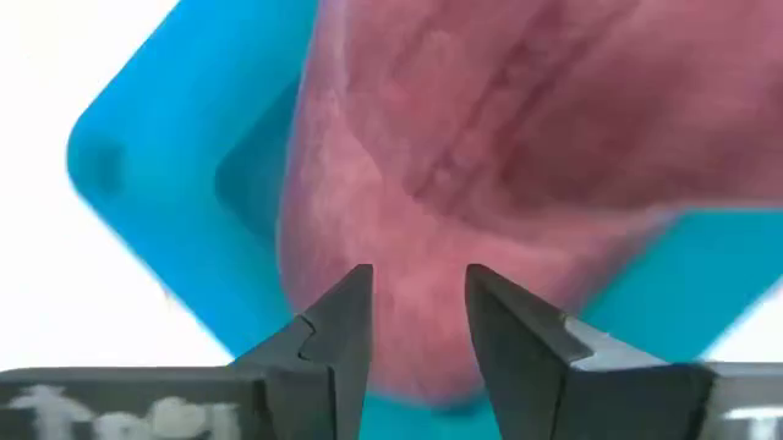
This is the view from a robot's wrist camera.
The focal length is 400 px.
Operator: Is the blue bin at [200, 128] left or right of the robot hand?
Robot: left
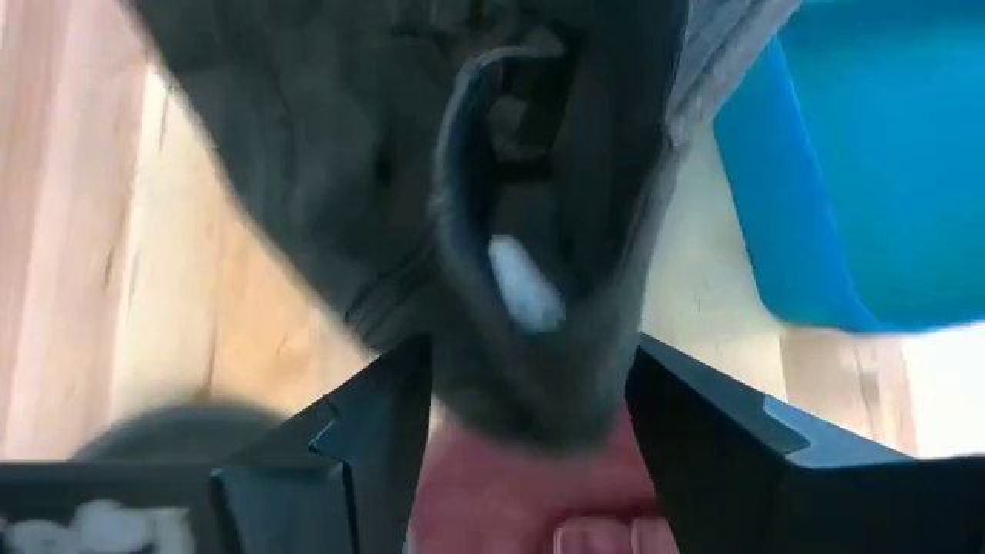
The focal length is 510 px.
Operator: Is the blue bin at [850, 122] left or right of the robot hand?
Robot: right
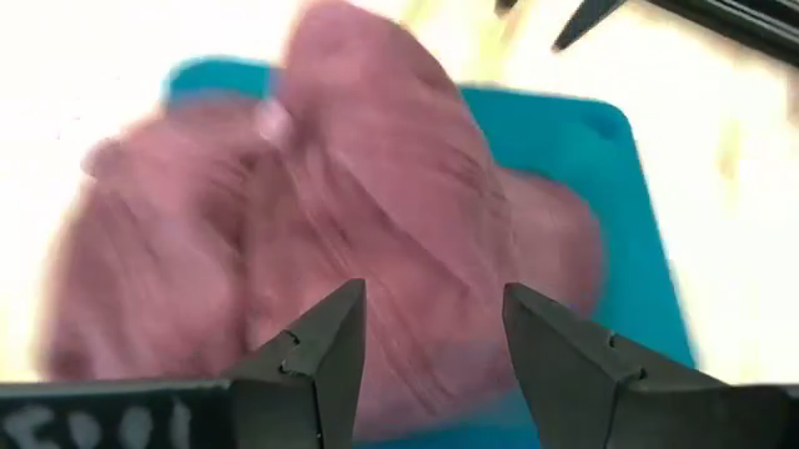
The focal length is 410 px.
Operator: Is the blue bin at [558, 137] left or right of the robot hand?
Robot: right
